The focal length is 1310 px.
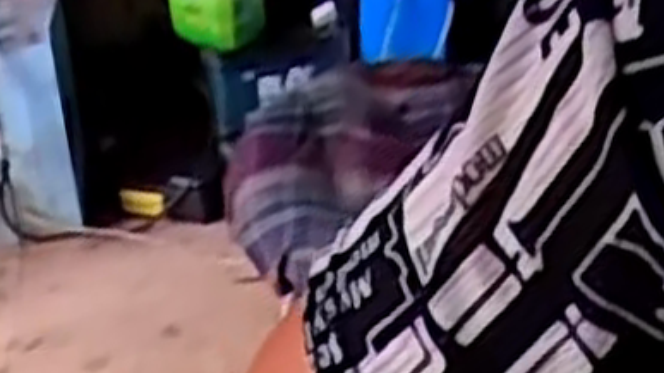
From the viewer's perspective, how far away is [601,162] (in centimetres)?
29.3

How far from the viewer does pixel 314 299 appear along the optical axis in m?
0.375

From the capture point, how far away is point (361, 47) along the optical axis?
57.84 inches

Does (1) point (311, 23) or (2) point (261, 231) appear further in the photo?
(1) point (311, 23)

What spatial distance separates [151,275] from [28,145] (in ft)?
0.665

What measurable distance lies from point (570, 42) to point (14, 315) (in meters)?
1.170

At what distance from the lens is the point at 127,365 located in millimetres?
1321

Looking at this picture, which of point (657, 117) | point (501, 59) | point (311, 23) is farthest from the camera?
point (311, 23)

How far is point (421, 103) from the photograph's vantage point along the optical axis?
4.067 feet

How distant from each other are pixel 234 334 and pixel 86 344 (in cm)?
15.4

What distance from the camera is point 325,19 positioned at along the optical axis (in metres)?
1.527

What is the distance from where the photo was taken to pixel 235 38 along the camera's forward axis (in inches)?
59.59

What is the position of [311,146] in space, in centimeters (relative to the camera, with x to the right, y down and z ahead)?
(-1.9, -3.7, 121.5)

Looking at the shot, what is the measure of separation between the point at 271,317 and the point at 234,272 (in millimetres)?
69

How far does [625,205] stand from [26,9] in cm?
127.0

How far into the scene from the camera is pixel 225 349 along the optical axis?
134.6 cm

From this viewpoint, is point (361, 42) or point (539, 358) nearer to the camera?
point (539, 358)

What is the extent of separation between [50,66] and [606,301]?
124.2 centimetres

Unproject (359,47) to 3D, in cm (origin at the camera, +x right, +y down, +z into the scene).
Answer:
(3.1, -15.9, 150.5)

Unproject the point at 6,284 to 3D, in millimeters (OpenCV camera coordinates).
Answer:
(-370, 112, 1462)

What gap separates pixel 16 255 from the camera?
1.520m

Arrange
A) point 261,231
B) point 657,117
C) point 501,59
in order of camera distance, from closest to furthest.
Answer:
point 657,117, point 501,59, point 261,231

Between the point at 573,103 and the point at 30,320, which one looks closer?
the point at 573,103
